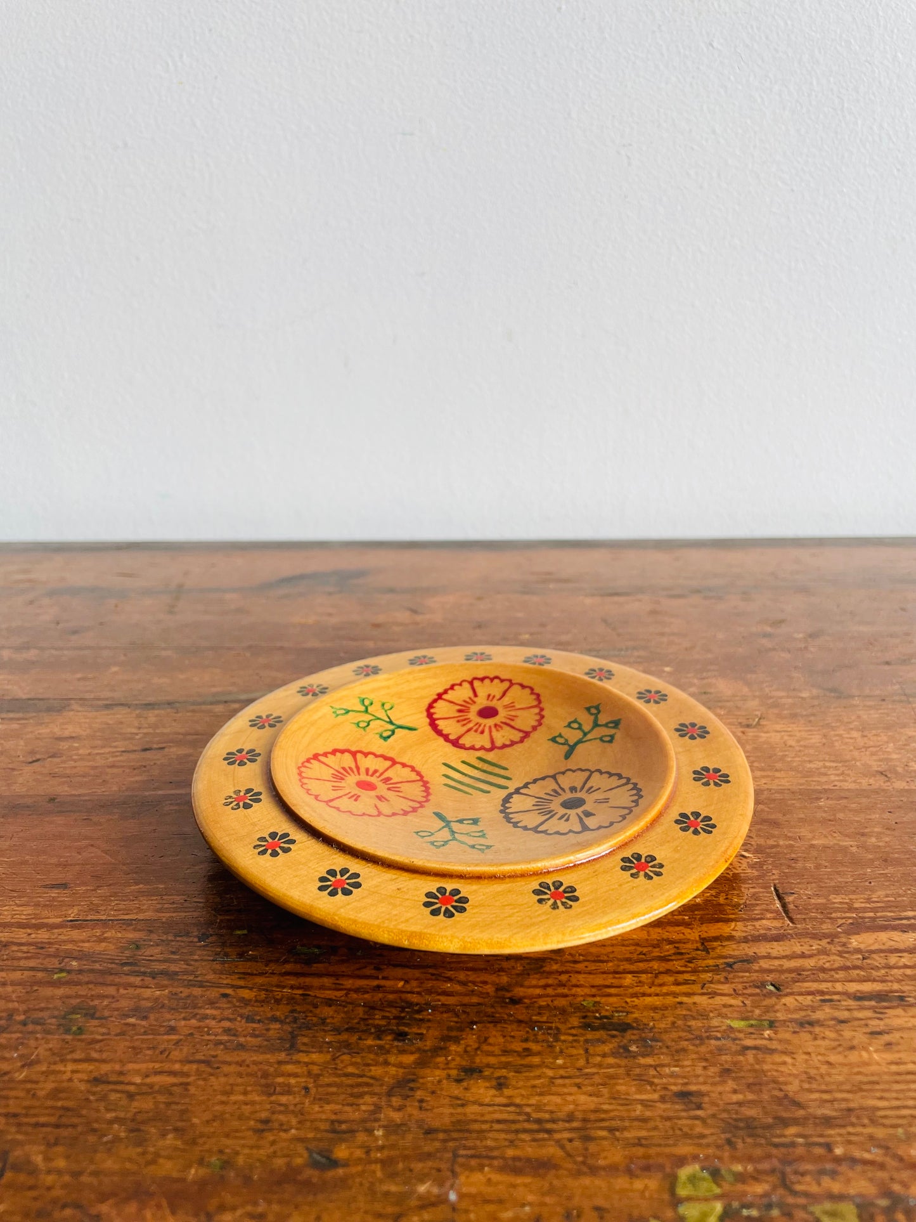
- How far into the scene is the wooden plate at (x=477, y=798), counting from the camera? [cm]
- 42 cm
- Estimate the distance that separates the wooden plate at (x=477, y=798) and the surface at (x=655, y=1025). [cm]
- 12 cm
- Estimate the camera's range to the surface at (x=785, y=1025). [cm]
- 32 cm
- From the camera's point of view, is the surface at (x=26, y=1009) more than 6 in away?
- yes
